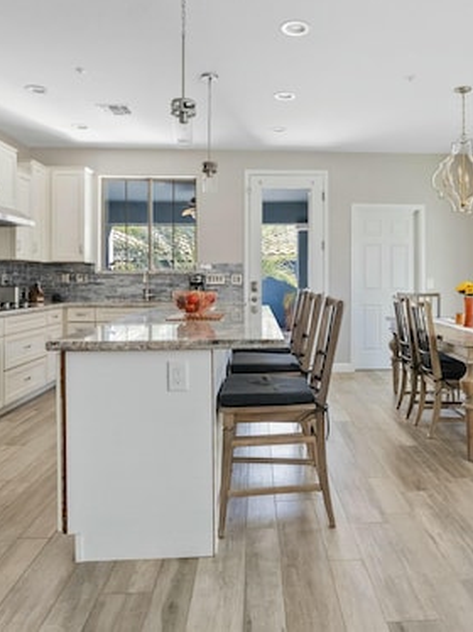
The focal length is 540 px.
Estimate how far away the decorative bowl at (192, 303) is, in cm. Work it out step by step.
Opposite edges: (173, 300), (216, 300)
Actual size ≈ 25.2 cm
Size in the image = 216 - 173 = 43 px
Distance = focal length * actual size / size in the image = 540 * 25.2 / 43 = 316.5 cm
